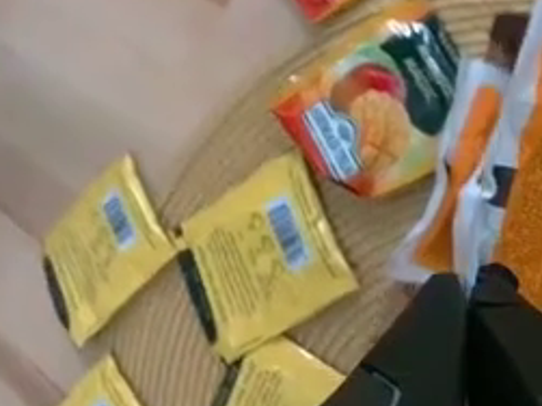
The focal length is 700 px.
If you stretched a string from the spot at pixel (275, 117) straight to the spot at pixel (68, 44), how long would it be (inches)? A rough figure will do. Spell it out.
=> Six inches.
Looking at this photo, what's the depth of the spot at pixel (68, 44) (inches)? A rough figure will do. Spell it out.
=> Fifteen inches.
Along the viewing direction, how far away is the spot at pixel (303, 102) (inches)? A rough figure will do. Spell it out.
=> Eleven inches.
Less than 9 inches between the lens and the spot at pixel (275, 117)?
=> No.
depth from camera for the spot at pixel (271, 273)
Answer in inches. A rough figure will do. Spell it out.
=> Eleven inches.
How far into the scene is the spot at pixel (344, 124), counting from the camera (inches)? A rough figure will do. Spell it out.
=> Eleven inches.
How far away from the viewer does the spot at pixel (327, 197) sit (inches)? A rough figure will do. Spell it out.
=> Eleven inches.
